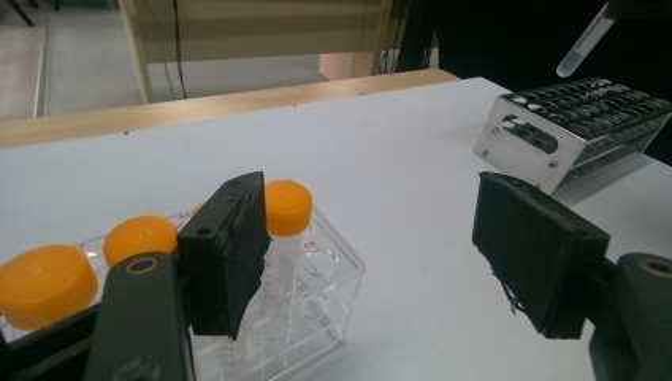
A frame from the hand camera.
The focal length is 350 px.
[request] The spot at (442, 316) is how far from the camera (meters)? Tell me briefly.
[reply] 0.237 m from the camera.
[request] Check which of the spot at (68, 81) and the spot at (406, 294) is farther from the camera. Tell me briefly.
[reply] The spot at (68, 81) is farther.
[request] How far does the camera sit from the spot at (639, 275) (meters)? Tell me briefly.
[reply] Roughly 0.060 m.
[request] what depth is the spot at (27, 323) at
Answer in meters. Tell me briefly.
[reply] Roughly 0.088 m.
